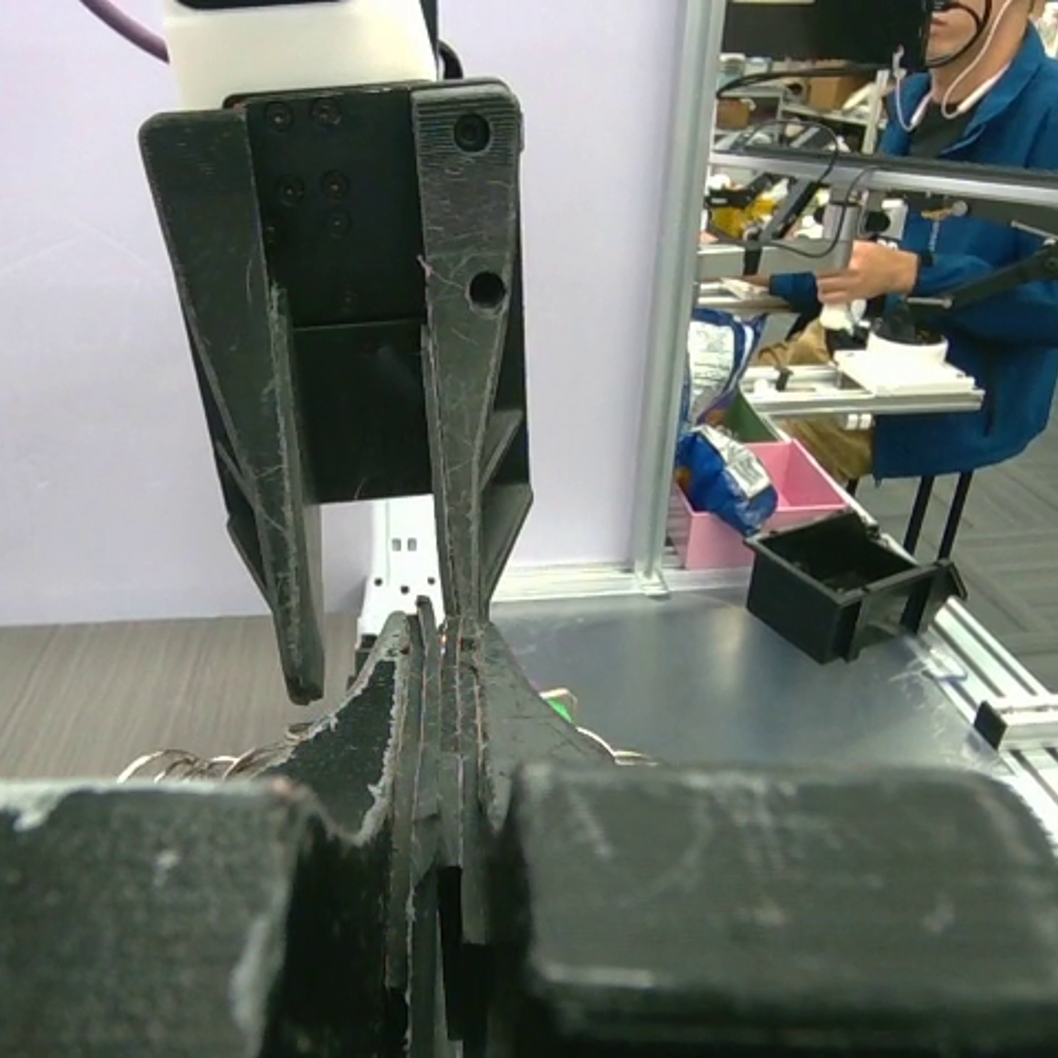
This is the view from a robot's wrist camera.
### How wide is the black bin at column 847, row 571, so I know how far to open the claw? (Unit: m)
0.169 m

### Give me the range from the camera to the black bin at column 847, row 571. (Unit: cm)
85.4 cm

